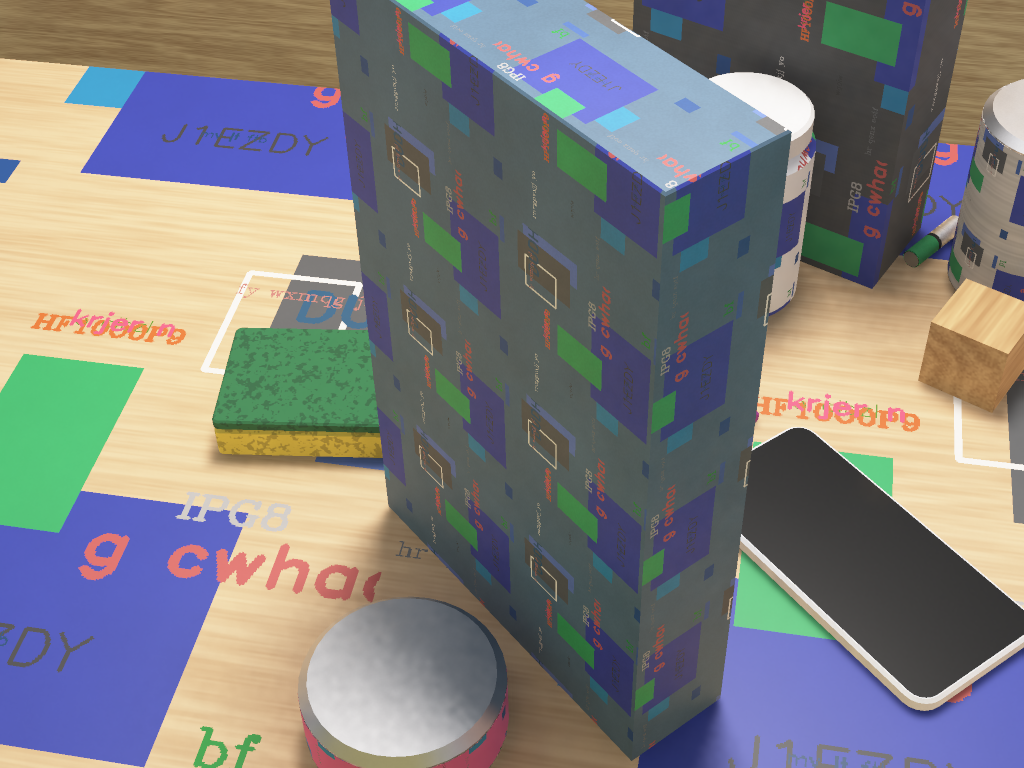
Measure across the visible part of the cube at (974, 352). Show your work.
Real size: about 5.6 cm
Edges: (957, 396), (998, 292)
Size in the image = sqrt((998 - 957)^2 + (396 - 292)^2) = 112 px
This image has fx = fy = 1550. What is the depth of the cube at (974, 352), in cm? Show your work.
Distance from the camera = focal length * real size / size in the image = 1550 * 5.6 / 112 = 77.5 cm
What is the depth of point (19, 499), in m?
0.744
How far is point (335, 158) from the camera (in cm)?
93.8
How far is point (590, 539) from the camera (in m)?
0.570
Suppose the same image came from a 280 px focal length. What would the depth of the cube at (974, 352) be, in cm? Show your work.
Distance from the camera = focal length * real size / size in the image = 280 * 5.6 / 112 = 14.0 cm
